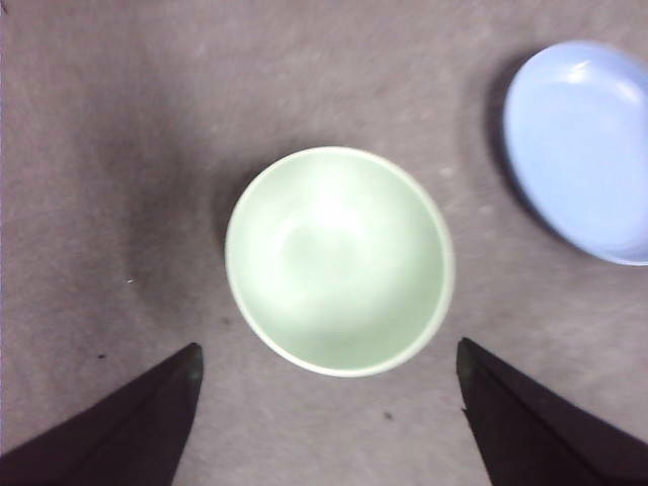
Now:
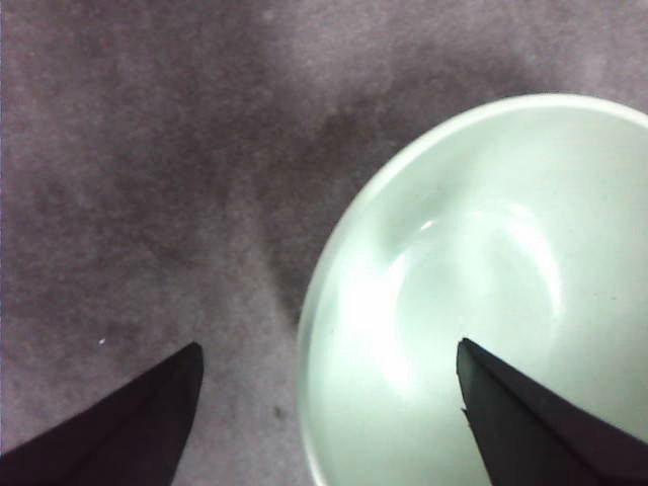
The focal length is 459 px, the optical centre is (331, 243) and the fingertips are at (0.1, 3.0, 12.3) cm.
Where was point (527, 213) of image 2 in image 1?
[344, 207]
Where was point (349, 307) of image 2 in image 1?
[256, 250]
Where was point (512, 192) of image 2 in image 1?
[334, 196]
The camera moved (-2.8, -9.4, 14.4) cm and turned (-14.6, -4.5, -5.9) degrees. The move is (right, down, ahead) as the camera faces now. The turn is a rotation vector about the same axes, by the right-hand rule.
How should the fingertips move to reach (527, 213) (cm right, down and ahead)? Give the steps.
Match in image 1: (344, 207)
Lens distortion: small
Corrected for the turn = (344, 207) rotated by (14.6, 4.5, 5.9) degrees = (392, 87)
Shift in x = 392 - 527 = -135 px
Pixels from centre = 392 - 331 = 61 px
Depth = (focal length · move right - pixels from centre · move ahead) / shift = (459 · (-2.8) - 61 · 14.4) / (-135) = (-1285.2 - 878.4) / (-135) = -2163.6 / (-135) = 16.0 cm
Right of the camera = (x - centre x) · depth / focal length = (527 - 331) · 16.0 / 459 = 6.8 cm
Down from the camera = (y - centre y) · depth / focal length = (213 - 243) · 16.0 / 459 = -1.0 cm
From the fingertips = (right, down, depth) - fingertips = (6.8, -1.0, 16.0) - (0.1, 3.0, 12.3) = (6.7, -4.0, 3.7) cm
If I closed now, would that point be between the fingertips? no
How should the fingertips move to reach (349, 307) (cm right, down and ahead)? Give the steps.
Match in image 1: (256, 250)
Lens distortion: small
Corrected for the turn = (256, 250) rotated by (14.6, 4.5, 5.9) degrees = (297, 125)
Shift in y = 125 - 307 = -182 px
Pixels from centre = 125 - 243 = -118 px
Depth = (focal length · move down - pixels from centre · move ahead) / shift = (459 · (-9.4) - (-118) · 14.4) / (-182) = (-4314.6 - (-1699.2)) / (-182) = -2615.4 / (-182) = 14.4 cm
Right of the camera = (x - centre x) · depth / focal length = (349 - 331) · 14.4 / 459 = 0.6 cm
Down from the camera = (y - centre y) · depth / focal length = (307 - 243) · 14.4 / 459 = 2.0 cm
From the fingertips = (right, down, depth) - fingertips = (0.6, 2.0, 14.4) - (0.1, 3.0, 12.3) = (0.5, -1.0, 2.1) cm
If I closed now, would that point be between the fingertips? no
